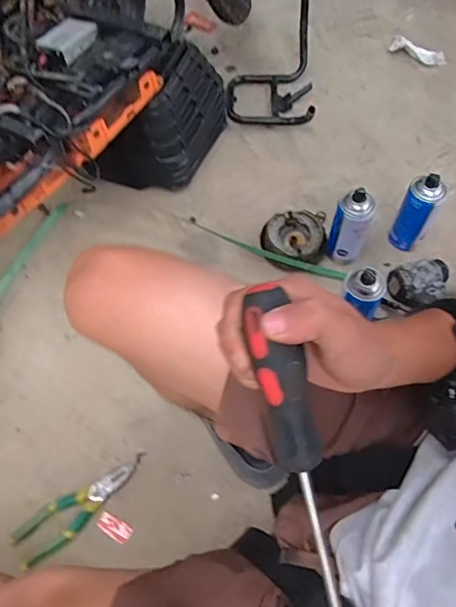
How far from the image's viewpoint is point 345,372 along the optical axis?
0.993 ft

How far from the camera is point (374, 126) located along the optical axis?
46.83 inches

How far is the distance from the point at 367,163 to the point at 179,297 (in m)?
0.836

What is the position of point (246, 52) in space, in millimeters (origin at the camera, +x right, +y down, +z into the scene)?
(49, -676, 1310)

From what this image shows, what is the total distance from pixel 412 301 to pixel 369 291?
6.87 inches

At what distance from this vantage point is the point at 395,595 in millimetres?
350

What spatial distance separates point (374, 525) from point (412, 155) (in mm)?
953

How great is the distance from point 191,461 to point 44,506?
231 mm

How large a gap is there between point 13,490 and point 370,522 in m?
0.612

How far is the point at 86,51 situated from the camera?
2.923 ft

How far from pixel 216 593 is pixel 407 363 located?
0.280m

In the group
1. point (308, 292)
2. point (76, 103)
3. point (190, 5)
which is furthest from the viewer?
point (190, 5)

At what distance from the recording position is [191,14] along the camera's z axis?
1371 millimetres

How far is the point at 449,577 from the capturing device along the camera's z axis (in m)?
0.346

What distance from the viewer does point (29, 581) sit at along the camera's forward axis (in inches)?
22.05

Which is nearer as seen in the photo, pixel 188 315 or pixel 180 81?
pixel 188 315

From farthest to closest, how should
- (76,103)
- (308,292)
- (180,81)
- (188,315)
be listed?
1. (180,81)
2. (76,103)
3. (188,315)
4. (308,292)

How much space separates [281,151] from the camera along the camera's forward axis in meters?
1.139

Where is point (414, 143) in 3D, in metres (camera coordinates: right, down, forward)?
(0.436, -0.375, 1.147)

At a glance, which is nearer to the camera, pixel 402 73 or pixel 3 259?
pixel 3 259

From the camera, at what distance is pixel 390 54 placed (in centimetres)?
129.8

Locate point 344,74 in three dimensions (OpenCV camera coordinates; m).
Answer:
(0.301, -0.593, 1.260)

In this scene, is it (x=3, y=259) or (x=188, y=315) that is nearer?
(x=188, y=315)
